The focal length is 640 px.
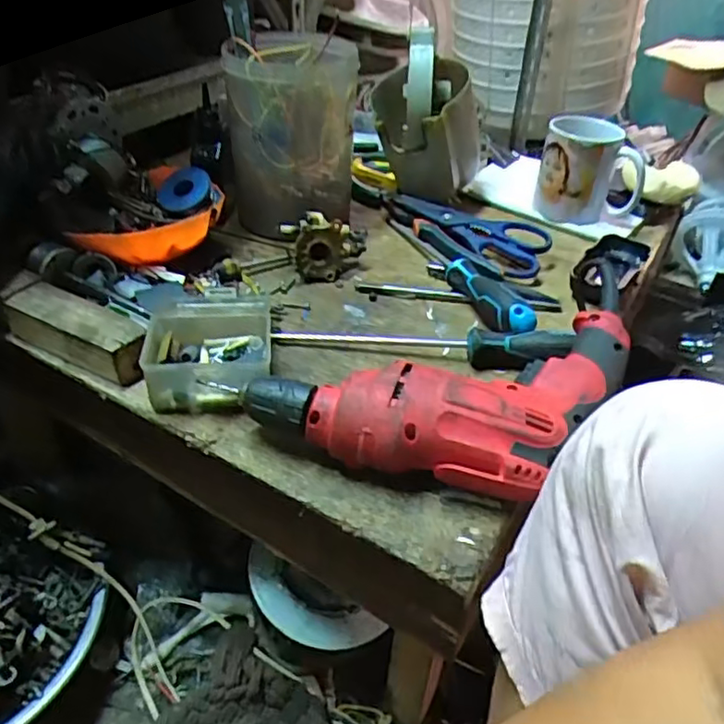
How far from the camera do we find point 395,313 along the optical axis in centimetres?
59.5

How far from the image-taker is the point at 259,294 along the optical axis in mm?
593

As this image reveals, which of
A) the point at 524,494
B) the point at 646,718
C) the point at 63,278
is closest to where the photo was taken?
the point at 646,718

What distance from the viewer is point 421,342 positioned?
546mm

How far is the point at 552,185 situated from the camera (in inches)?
28.17

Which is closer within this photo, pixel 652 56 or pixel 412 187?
pixel 412 187

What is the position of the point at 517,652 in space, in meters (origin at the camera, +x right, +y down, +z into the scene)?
(0.087, 0.163, 0.361)

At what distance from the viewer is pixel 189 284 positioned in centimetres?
60.6

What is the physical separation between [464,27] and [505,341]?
59.3 centimetres

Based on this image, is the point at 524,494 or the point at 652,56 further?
the point at 652,56

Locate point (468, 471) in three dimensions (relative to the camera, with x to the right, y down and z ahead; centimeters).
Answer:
(6.8, 7.0, 40.9)

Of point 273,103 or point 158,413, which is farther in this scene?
point 273,103

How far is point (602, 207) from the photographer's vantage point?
2.393 ft

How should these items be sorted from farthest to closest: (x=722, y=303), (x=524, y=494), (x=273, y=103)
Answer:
(x=722, y=303) > (x=273, y=103) > (x=524, y=494)

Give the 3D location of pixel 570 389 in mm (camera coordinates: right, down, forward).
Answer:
(143, 19, 442)

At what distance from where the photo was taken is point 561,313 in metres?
0.61

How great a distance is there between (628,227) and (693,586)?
0.55 meters

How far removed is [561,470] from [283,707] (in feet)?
1.38

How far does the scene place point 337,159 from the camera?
2.125 ft

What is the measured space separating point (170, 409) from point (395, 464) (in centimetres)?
17.6

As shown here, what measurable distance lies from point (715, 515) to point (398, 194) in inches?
20.92

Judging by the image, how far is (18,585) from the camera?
580mm

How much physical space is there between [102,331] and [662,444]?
1.292ft
